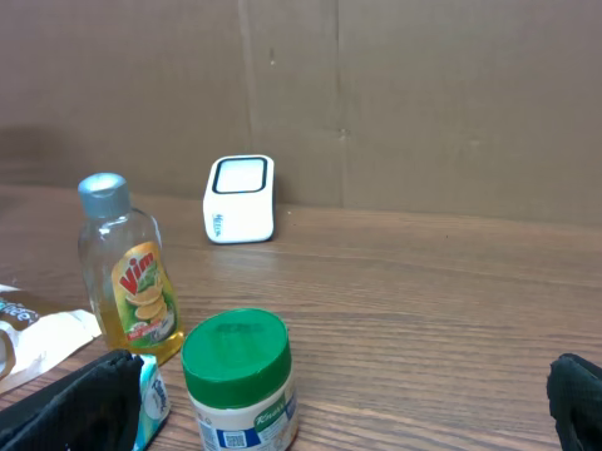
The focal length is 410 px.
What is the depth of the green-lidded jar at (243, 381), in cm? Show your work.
Real span ≈ 6.1 cm
Edge pixels: (188, 387), (292, 376)
Span in pixels = sqrt((292 - 188)^2 + (387 - 376)^2) = 105 px
Distance from the camera = focal length * real span / span in pixels = 410 * 6.1 / 105 = 23.8 cm
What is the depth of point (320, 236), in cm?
56.6
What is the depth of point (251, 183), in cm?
55.5
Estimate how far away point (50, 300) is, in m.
0.439
